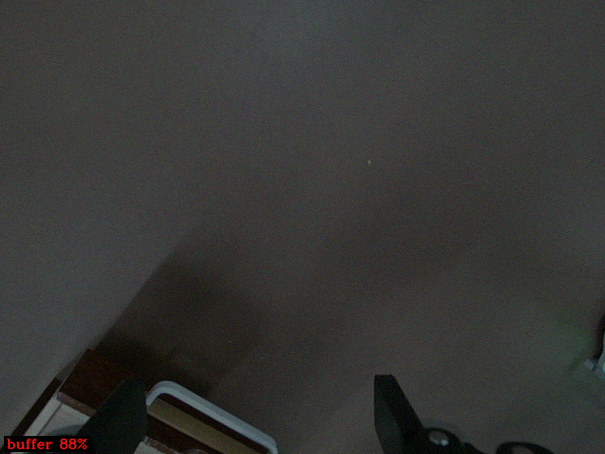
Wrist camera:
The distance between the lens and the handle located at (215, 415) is 42.2 cm.
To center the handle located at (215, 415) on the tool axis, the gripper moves 6.5 cm left and 15.9 cm down.
